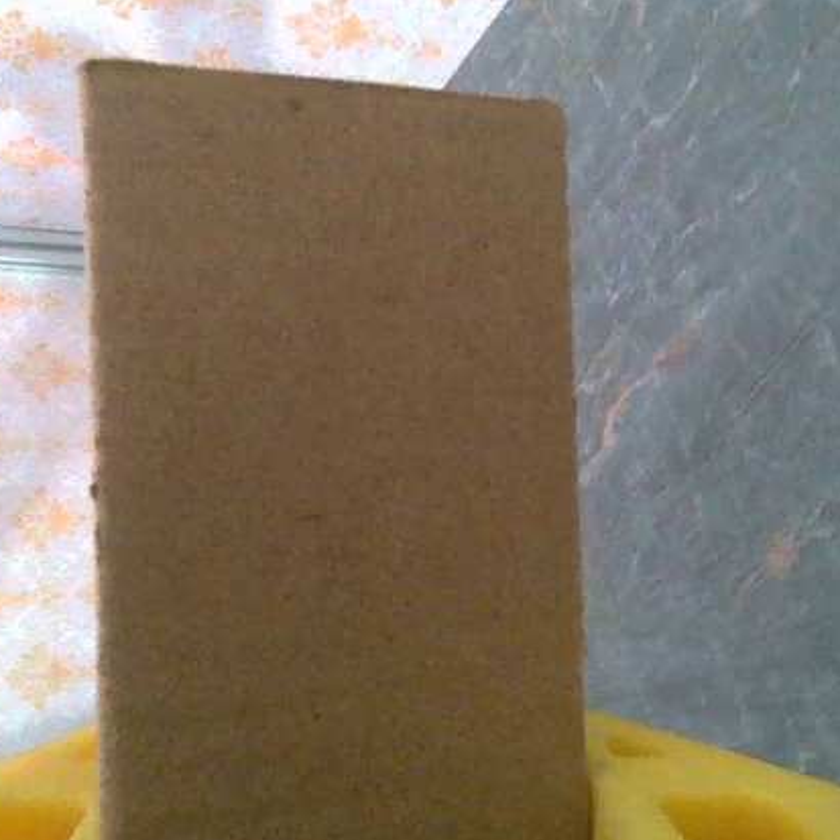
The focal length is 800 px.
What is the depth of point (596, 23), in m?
0.400
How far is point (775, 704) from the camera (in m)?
0.298
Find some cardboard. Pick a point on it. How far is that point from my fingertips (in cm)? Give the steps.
Where the fingertips would meet: pixel (371, 741), depth ≈ 9.3 cm
Cardboard: pixel (340, 692), depth ≈ 6.5 cm
Ahead = object depth − fingertip depth = 6.5 − 9.3 = -2.8 cm
Right of the fingertips ≈ -0.3 cm
Down from the fingertips ≈ -1.5 cm
Distance = √(ahead² + right² + down²) = √((-2.8)² + (-0.3)² + (-1.5)²) = 3.2 cm
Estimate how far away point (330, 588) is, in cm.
6.5
